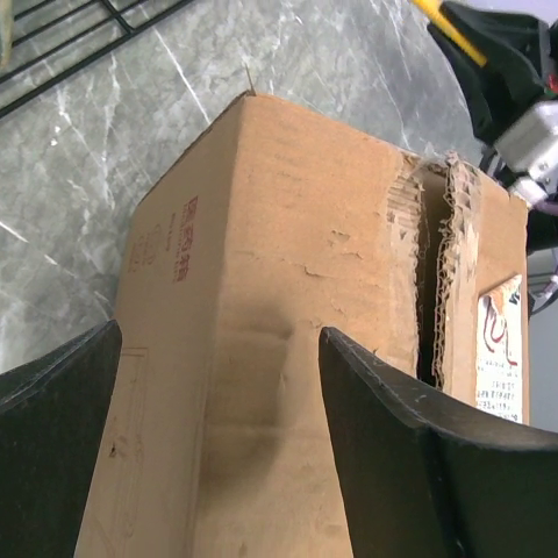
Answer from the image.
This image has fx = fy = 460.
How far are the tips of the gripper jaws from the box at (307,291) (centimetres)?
4.4 cm from the fingertips.
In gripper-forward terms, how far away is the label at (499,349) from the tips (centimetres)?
Still 3.3 cm.
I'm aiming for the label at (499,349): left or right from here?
My answer: right.
